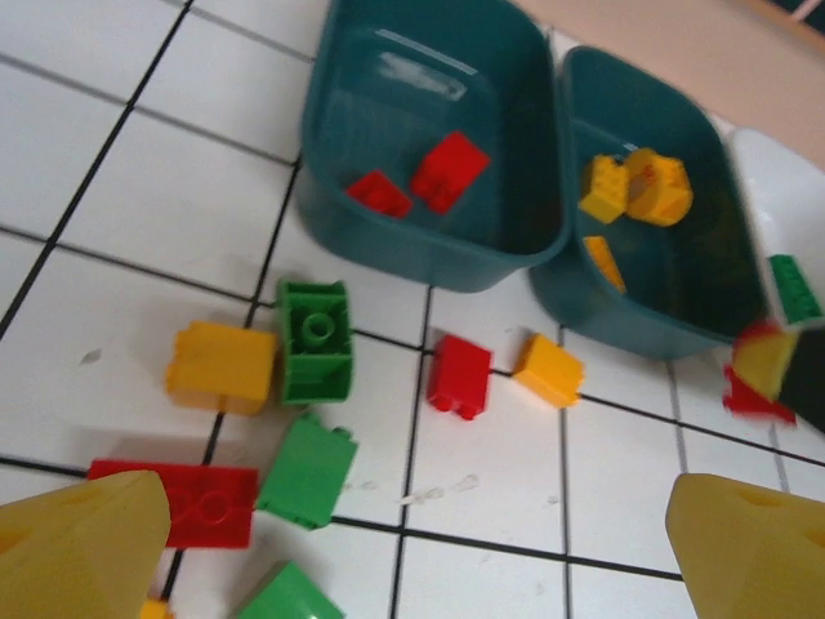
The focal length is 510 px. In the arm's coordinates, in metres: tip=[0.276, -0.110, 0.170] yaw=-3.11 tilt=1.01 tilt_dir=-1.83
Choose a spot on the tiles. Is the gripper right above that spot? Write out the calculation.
Tiles: pixel (115, 167)
Going straight down, the gripper lands at: (263, 544)
Offset right in the image ≈ -0.104 m
Offset up in the image ≈ 0.184 m
Image right, in the arm's axes = (cos(yaw), sin(yaw)) = (cos(-3.11), sin(-3.11)) = (-1.000, -0.032)
Image up, in the arm's axes = (-sin(yaw), cos(yaw)) = (0.032, -1.000)
Move = offset right × image right + offset up × image up = -0.104 × (-1.000, -0.032) + 0.184 × (0.032, -1.000) = (0.110, -0.181) m
Target = tip + move = (0.276, -0.110) + (0.110, -0.181) = (0.386, -0.291) m
Length of the move = √(0.110² + (-0.181)²) = 0.212 m
Lined up (within 0.02 m)? 0.212 ≥ 0.02, so no
